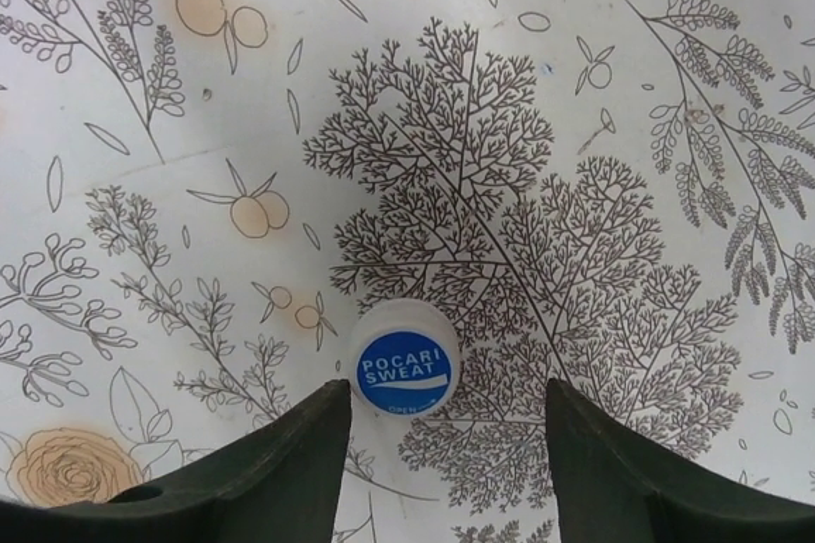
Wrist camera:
The distance from the fingertips to the bottle cap is 1.6 cm.
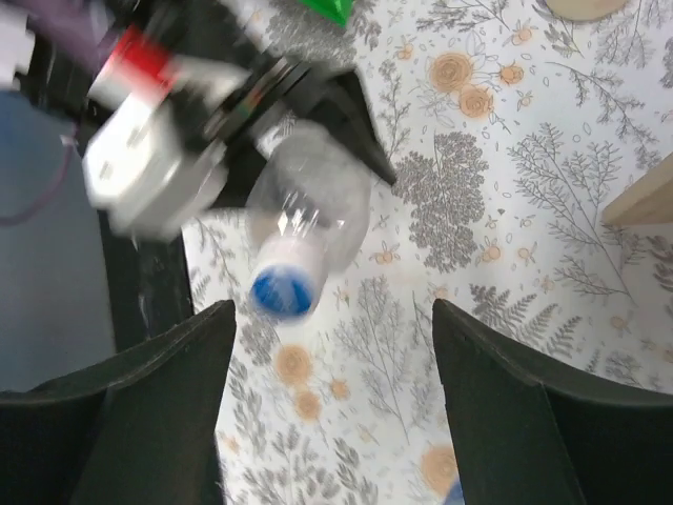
The distance from the fingertips to the bottle cap at (x=290, y=273) is 2.3 cm.
